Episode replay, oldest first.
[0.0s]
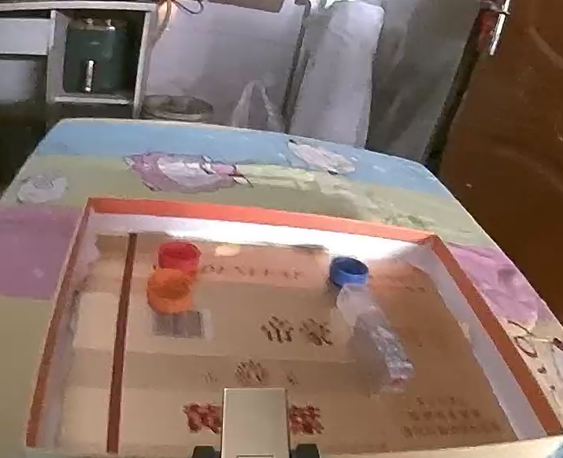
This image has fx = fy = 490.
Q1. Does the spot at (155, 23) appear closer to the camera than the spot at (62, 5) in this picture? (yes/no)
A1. no

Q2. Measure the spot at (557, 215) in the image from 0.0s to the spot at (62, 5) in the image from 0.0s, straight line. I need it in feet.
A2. The vector from the spot at (557, 215) in the image from 0.0s to the spot at (62, 5) in the image from 0.0s has a length of 5 feet.

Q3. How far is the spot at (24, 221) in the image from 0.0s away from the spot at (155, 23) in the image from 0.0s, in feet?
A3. Between the spot at (24, 221) in the image from 0.0s and the spot at (155, 23) in the image from 0.0s, the distance is 5 feet.

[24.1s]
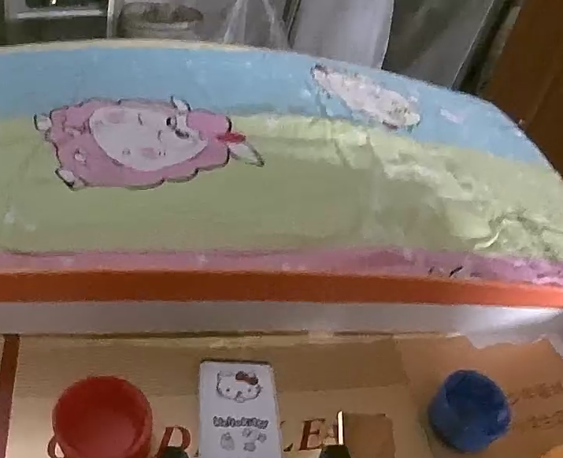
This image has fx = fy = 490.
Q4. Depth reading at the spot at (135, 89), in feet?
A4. From the viewpoint of this photo, the spot at (135, 89) is 1 foot away.

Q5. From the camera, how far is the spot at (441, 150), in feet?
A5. The depth of the spot at (441, 150) is 1 foot.

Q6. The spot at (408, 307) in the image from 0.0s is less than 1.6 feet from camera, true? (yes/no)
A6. yes

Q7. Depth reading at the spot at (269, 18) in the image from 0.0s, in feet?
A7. Along the camera's viewing axis, the spot at (269, 18) in the image from 0.0s is 7 feet out.

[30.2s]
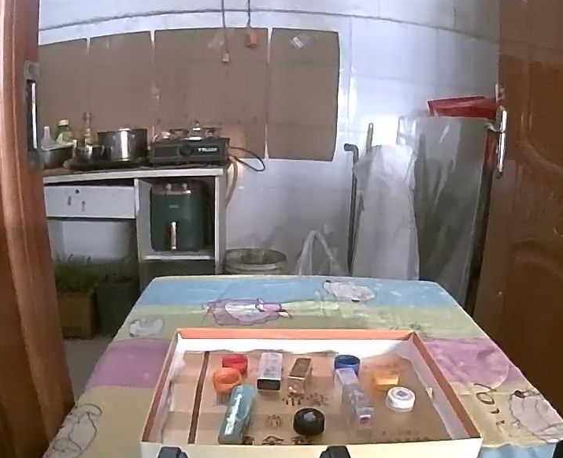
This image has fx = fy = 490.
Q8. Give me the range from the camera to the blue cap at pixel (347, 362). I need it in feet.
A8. In camera coordinates, the blue cap at pixel (347, 362) has a depth of 2 feet.

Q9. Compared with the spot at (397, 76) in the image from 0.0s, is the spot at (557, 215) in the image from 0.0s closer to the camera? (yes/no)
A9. yes

